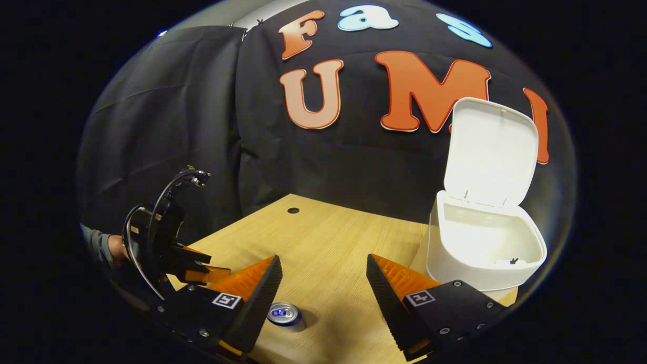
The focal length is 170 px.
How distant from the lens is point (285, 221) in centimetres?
62.3

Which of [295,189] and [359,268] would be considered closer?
[359,268]

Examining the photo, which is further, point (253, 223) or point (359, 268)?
point (253, 223)

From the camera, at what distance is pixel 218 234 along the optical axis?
0.508 metres

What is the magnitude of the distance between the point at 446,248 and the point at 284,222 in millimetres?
573

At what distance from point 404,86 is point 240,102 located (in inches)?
26.36

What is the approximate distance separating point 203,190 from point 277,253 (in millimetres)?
549

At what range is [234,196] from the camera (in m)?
0.743

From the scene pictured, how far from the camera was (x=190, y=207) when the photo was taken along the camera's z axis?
658mm

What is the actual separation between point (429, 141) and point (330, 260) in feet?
1.546

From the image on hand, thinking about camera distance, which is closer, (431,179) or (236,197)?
(431,179)

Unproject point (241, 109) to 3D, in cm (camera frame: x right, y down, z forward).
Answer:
(-37.3, -38.1, 63.5)

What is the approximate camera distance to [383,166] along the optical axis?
531 millimetres

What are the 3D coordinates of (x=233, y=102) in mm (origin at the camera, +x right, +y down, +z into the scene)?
(-417, -425, 623)

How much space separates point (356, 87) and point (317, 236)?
0.559 meters

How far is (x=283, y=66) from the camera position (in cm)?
53.9

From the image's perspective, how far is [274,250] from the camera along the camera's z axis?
456mm

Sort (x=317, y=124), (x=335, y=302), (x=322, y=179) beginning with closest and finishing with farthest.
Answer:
1. (x=335, y=302)
2. (x=317, y=124)
3. (x=322, y=179)

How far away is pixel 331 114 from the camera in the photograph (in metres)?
0.543

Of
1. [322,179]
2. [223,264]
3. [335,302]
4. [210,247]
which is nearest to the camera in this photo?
[335,302]

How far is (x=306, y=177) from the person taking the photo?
0.771m

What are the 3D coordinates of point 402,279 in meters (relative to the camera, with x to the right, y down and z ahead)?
(0.058, 0.079, 0.093)

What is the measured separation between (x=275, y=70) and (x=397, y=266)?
0.834 m
